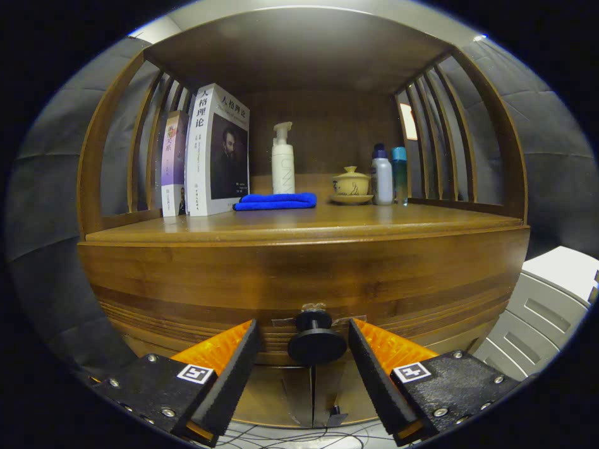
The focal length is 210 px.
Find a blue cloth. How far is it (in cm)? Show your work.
Pixel: (304, 199)
Edges: (237, 203), (316, 200)
Apparent size = sqrt((316 - 237)**2 + (203 - 200)**2) = 79 px
True size ~ 13.7 cm
Depth = focal length * true size / apparent size = 210 * 13.7 / 79 = 36.4 cm
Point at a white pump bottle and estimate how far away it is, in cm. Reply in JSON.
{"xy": [281, 149], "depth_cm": 37.2}
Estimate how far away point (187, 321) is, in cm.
14.1
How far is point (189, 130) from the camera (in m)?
0.261
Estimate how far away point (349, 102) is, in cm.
44.3
